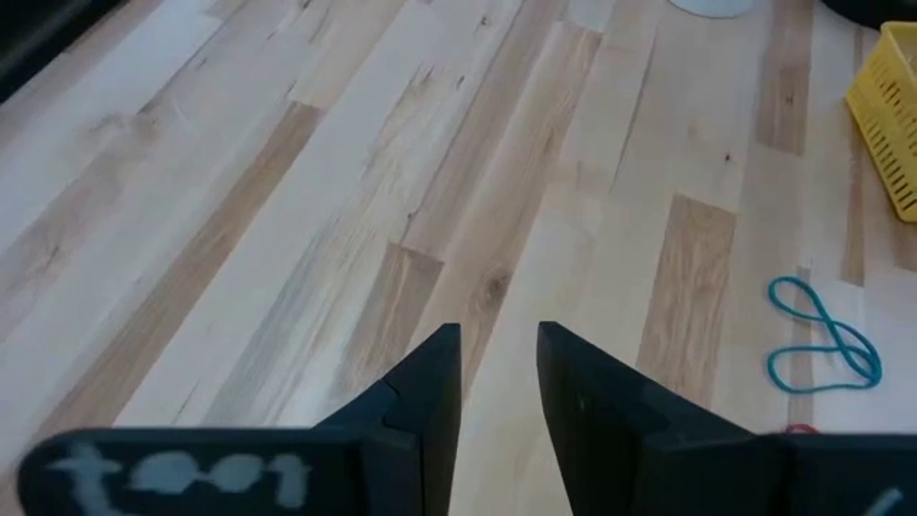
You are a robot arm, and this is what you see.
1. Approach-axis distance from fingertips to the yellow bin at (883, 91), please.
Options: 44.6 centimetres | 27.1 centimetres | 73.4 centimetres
27.1 centimetres
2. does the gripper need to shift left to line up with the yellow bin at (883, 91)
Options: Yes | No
No
